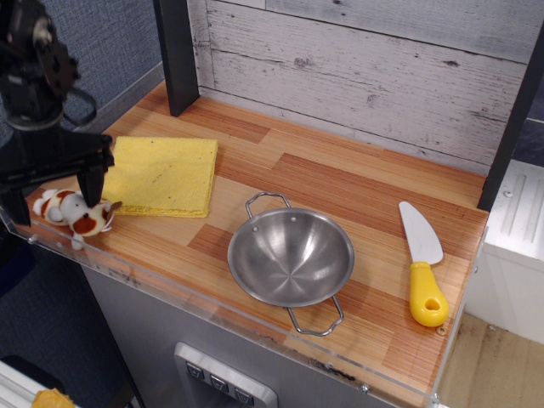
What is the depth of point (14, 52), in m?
0.305
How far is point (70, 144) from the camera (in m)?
0.403
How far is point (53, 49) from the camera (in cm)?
32.6
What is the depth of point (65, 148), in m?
0.400
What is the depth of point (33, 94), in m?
0.337
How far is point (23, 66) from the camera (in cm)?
33.4
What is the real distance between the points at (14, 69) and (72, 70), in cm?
4.0
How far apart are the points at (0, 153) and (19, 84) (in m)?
0.079
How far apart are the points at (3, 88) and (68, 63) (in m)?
0.044
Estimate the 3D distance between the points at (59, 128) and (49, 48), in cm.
6.9
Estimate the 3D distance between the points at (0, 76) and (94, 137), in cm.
9.3
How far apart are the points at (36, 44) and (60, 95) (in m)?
0.050
